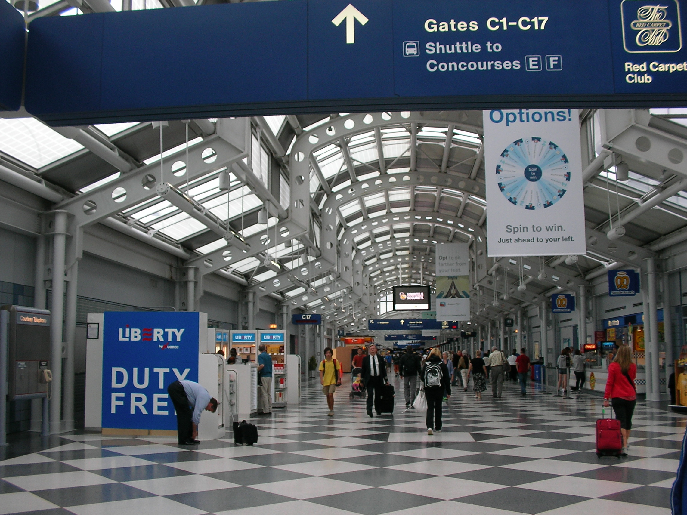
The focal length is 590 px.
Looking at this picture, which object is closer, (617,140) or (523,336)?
(617,140)

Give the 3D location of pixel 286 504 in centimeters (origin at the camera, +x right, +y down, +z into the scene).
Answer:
(-49, 210, 504)

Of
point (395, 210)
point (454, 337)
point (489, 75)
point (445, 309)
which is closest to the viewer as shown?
point (489, 75)

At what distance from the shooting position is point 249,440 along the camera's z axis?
859cm

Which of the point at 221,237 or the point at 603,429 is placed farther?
the point at 221,237

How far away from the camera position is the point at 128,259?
50.1 feet

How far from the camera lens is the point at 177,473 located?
21.2 ft

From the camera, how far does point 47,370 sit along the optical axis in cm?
985

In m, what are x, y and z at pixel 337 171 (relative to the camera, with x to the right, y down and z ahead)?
(-0.26, -3.57, 24.73)

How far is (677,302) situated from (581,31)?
15856 mm

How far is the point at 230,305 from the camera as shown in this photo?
24.4 m

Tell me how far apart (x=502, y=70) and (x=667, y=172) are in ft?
39.1

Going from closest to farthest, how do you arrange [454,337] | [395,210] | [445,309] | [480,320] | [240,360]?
[240,360] → [445,309] → [395,210] → [480,320] → [454,337]

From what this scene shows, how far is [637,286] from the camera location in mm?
18341

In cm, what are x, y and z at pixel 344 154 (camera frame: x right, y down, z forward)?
(5, -395, 2277)

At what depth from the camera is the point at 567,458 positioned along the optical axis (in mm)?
7265

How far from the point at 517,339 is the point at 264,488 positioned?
36.9 meters

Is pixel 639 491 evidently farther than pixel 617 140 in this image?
No

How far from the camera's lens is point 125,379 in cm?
1004

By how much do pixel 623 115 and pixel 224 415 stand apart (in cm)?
918

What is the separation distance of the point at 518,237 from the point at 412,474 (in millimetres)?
4037

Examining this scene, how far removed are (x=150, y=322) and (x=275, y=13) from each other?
6845 millimetres

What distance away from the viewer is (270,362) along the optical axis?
1400 cm
